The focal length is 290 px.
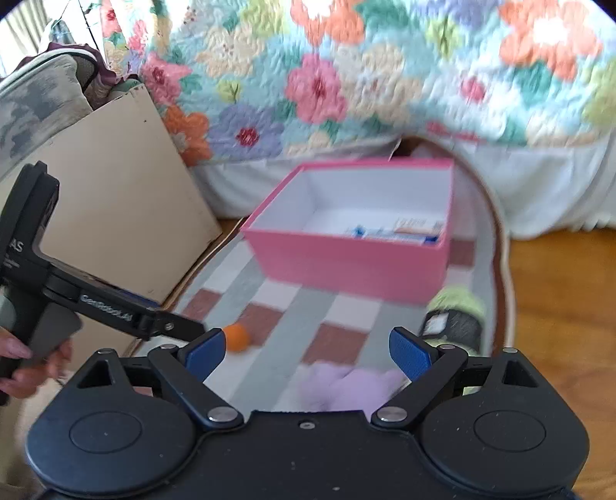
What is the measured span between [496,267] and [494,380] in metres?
0.376

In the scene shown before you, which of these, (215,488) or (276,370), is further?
(276,370)

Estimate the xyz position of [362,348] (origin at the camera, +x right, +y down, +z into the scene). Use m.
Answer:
(0.069, 0.103, 0.345)

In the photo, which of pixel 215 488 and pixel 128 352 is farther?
pixel 128 352

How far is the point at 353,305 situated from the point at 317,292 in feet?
0.209

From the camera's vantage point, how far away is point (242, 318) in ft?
1.446

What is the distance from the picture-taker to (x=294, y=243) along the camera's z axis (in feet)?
1.242

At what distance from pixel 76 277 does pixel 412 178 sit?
1.533ft

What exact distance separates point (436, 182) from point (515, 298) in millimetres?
223

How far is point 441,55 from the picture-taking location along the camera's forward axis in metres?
0.300

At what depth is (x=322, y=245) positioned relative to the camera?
0.356 m

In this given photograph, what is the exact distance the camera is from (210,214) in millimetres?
622

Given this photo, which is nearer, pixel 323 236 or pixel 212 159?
pixel 323 236

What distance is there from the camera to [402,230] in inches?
16.66

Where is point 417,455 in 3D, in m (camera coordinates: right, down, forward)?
(0.021, 0.037, 0.044)

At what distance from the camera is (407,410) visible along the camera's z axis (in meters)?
0.057

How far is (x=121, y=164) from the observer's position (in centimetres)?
41.2

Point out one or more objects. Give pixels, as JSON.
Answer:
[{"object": "pillow", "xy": [34, 103]}]
